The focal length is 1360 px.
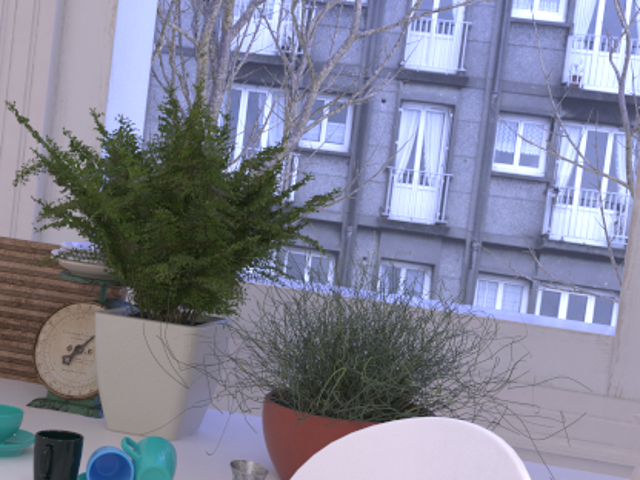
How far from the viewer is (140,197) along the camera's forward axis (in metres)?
1.95

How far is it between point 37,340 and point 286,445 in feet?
1.88

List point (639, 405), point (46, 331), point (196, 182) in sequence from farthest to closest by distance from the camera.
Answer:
1. point (639, 405)
2. point (46, 331)
3. point (196, 182)

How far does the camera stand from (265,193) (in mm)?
2083

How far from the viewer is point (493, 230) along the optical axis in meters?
5.79

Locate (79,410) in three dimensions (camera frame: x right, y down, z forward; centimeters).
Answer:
(-37, 26, 213)

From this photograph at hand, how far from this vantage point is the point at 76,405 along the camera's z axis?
2138 millimetres

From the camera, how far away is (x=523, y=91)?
5.74m

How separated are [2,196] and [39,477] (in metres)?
1.19

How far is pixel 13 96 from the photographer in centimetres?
268

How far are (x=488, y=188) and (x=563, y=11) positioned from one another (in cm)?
81

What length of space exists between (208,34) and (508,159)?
1979mm

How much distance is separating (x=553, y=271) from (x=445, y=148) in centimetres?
70

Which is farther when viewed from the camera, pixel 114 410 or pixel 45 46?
pixel 45 46

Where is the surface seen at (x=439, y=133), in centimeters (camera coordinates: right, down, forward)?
(51, -46, 585)

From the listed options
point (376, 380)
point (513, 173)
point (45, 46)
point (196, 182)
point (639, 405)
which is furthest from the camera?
point (513, 173)

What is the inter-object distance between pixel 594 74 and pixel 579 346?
3416 mm

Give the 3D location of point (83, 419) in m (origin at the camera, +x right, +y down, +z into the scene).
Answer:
(-0.36, 0.27, 2.10)

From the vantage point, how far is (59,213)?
6.63ft

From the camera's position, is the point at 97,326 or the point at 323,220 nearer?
the point at 97,326

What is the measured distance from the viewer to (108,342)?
6.56ft

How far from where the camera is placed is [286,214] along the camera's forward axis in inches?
84.6

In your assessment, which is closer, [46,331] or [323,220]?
[46,331]
